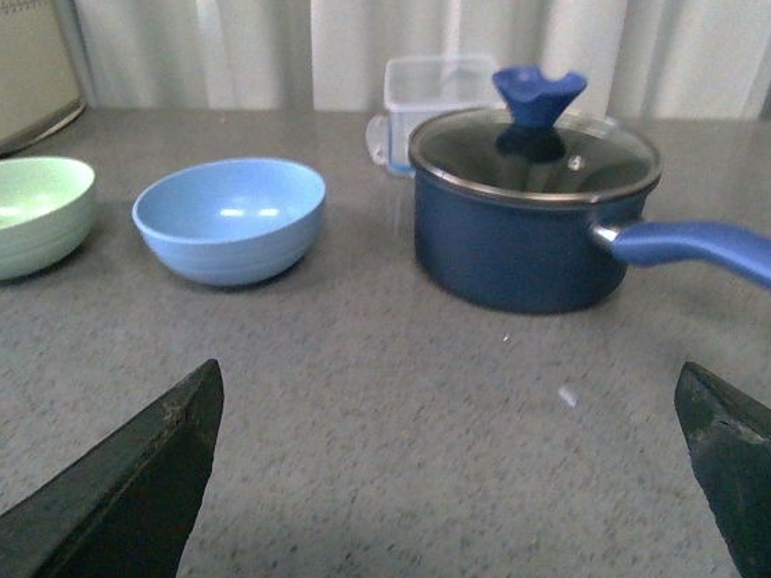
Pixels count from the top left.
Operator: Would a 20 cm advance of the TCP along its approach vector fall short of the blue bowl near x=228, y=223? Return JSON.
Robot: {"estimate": true}
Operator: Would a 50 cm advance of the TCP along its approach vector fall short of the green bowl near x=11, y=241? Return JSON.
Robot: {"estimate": false}
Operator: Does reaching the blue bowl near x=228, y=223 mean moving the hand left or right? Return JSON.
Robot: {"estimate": "left"}
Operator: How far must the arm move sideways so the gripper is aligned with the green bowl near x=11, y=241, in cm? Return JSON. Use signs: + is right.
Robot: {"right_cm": -26.9}
